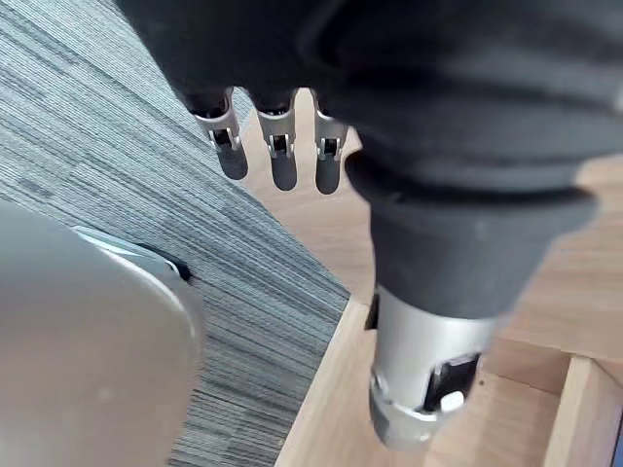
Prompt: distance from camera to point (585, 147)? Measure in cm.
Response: 4.3

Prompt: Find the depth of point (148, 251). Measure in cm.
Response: 51.3

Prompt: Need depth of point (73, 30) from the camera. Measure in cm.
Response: 47.6

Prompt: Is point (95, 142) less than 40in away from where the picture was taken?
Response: Yep

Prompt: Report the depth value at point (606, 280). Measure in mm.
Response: 226

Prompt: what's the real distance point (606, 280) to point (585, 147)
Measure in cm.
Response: 26.2

